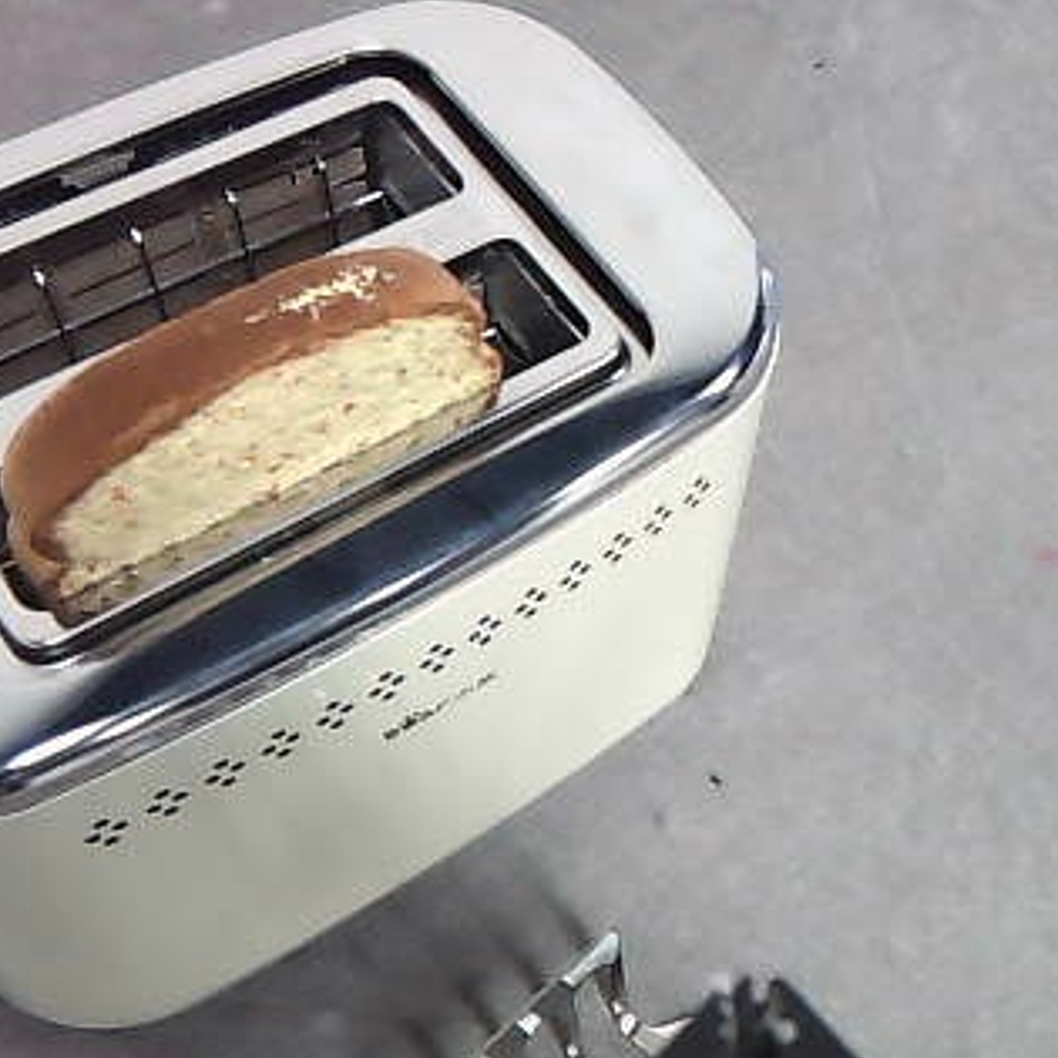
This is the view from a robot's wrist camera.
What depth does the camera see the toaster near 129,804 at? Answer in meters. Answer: Maybe 0.328 meters.
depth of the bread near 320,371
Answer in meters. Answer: Roughly 0.293 meters.
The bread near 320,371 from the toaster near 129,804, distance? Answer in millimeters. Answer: Roughly 105 millimeters.
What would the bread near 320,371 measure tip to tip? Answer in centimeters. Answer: Roughly 9.8 centimeters at its longest.
